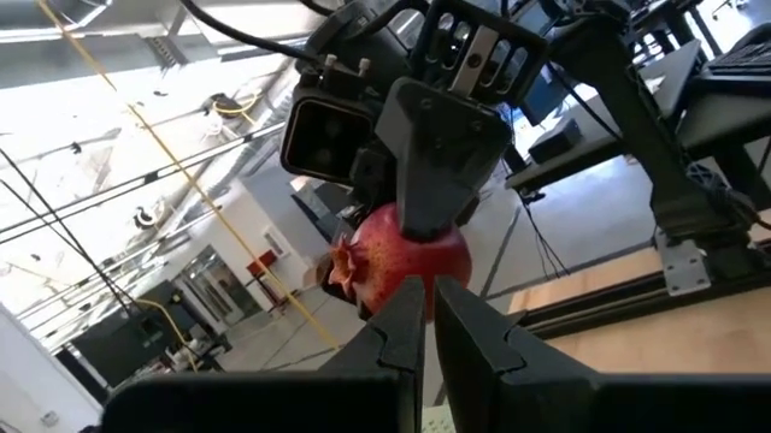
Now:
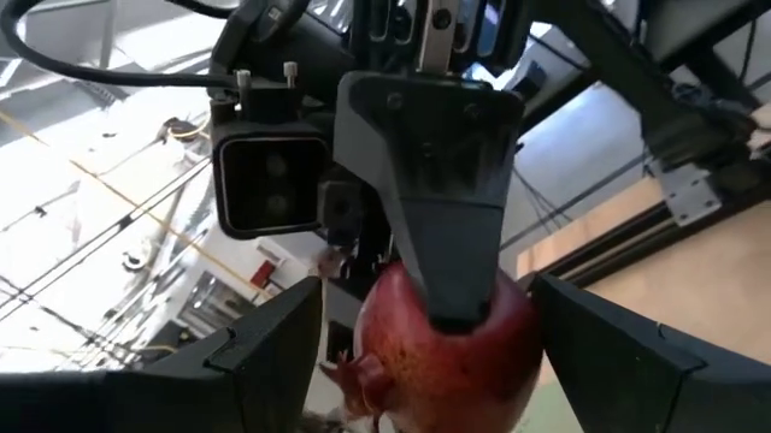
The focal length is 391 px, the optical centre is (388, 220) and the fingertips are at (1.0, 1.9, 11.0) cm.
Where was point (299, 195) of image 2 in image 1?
[341, 154]
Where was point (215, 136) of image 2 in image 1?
[297, 94]
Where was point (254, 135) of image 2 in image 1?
[326, 101]
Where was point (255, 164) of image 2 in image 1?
[319, 122]
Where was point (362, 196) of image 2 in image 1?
[385, 167]
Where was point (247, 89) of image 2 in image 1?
[330, 69]
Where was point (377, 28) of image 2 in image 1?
[434, 53]
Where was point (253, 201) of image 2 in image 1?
[308, 148]
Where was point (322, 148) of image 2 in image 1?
[368, 125]
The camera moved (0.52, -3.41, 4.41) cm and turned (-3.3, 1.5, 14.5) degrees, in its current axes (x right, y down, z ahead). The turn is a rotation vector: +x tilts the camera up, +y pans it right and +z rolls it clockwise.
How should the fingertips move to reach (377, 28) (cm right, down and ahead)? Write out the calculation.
In image 1: (434, 53)
Lens distortion: small
Corrected for the turn = (434, 53) rotated by (3.3, -1.5, -14.5) degrees = (378, 21)
Parallax in y = 21 − 28 = -7 px, too small to triangulate
Depth ≈ 13.4 cm
Right of the camera = (x − centre x) × depth / focal length = (377 − 388) × 13.4 / 391 = -0.4 cm
Down from the camera = (y − centre y) × depth / focal length = (28 − 220) × 13.4 / 391 = -6.6 cm
From the fingertips = (right, down, depth) − fingertips = (-0.4, -6.6, 13.4) − (1.0, 1.9, 11.0) = (-1.4, -8.5, 2.4) cm
Would the fingertips close on that exact spot? no
